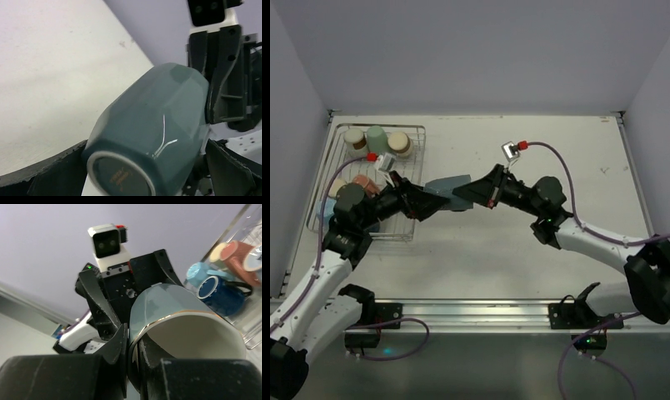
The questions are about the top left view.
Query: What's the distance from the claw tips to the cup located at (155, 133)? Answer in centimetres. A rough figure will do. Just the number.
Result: 5
